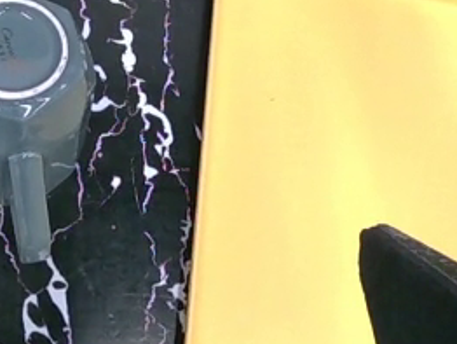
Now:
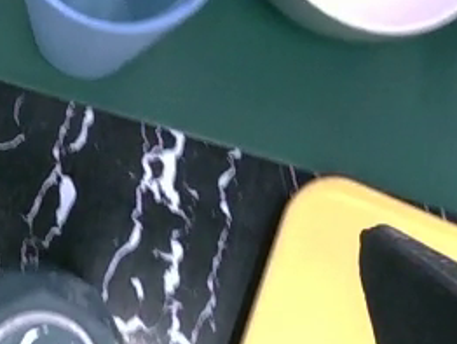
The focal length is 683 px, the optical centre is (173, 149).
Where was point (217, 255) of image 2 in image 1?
[166, 34]
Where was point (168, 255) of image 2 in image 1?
[121, 41]
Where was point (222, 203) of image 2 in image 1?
out of view
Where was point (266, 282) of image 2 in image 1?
[214, 43]
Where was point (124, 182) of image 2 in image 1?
out of view
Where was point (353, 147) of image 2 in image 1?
out of view
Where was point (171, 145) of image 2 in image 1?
out of view
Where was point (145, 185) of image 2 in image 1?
out of view
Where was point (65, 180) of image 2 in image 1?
out of view
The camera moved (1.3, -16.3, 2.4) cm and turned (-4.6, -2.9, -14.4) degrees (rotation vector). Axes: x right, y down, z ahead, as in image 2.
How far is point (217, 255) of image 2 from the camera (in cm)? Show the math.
Same point in image 1: (166, 34)
Lens distortion: small
With the camera's turn undone = (166, 34) rotated by (4.6, 2.9, 14.4) degrees = (237, -17)
Parallax in y = -17 − 255 = -272 px
Pixels from centre = -17 − 149 = -166 px
Depth = (focal length × move down − pixels from centre × move ahead) / parallax = (683 × (-16.3) − (-166) × 2.4) / (-272) = (-11132.9 − (-398.4)) / (-272) = -10734.5 / (-272) = 39.5 cm
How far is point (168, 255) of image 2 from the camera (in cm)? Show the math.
Same point in image 1: (121, 41)
Lens distortion: small
With the camera's turn undone = (121, 41) rotated by (4.6, 2.9, 14.4) degrees = (191, -21)
Parallax in y = -21 − 255 = -276 px
Pixels from centre = -21 − 149 = -170 px
Depth = (focal length × move down − pixels from centre × move ahead) / parallax = (683 × (-16.3) − (-170) × 2.4) / (-276) = (-11132.9 − (-408)) / (-276) = -10724.9 / (-276) = 38.9 cm
